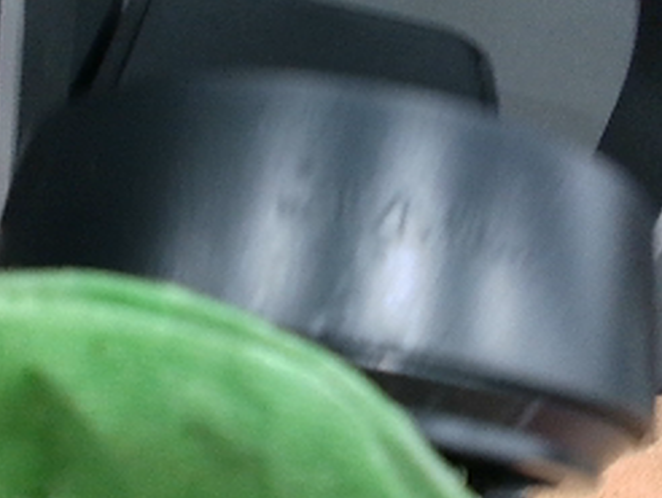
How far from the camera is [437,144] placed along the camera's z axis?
0.098m

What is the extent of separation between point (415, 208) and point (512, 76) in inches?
16.00

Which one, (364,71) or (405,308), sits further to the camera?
(364,71)

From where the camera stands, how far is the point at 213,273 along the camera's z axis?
0.092 meters

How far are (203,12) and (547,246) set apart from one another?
0.621ft

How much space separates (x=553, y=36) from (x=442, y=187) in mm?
400

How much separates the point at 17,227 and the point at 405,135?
0.055 m

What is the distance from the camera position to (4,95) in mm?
134

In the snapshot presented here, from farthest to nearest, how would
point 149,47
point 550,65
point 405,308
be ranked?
1. point 550,65
2. point 149,47
3. point 405,308

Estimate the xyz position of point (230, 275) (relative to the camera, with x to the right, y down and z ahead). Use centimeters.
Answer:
(-1.1, 0.3, 9.1)

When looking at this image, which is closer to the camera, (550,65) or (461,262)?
(461,262)

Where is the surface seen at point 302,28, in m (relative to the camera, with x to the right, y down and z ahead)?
(-0.009, -0.072, 0.270)

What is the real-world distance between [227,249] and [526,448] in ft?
0.141

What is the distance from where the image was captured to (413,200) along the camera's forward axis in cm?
9.5

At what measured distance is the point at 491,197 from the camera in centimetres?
9.8

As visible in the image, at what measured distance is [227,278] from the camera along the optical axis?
9.1 centimetres

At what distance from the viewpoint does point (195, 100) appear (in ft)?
0.330

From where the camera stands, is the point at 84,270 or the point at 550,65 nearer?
the point at 84,270

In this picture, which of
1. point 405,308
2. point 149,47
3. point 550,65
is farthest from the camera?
point 550,65

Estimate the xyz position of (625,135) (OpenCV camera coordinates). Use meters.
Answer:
(0.058, -0.022, 0.165)

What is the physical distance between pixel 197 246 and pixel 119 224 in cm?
1.2

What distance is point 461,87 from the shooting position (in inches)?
10.51

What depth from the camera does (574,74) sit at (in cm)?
47.8
